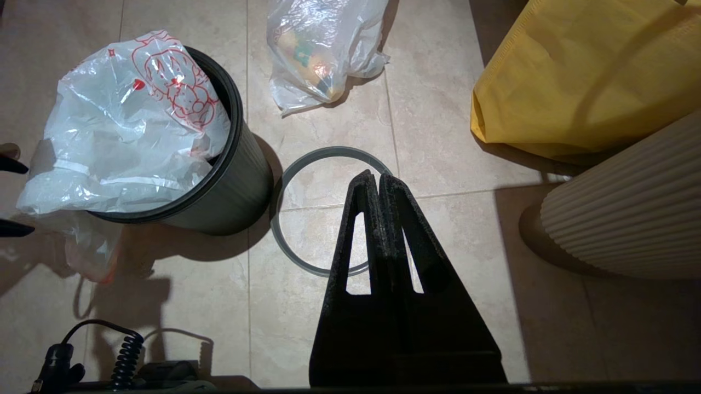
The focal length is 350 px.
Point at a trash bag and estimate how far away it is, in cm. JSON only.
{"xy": [325, 32], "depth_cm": 69.4}
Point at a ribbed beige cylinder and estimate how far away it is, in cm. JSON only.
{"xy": [621, 215], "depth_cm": 40.6}
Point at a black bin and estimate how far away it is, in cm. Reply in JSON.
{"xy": [222, 206], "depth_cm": 51.6}
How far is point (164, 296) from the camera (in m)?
0.654
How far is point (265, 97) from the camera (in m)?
0.743
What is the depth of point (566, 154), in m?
0.632
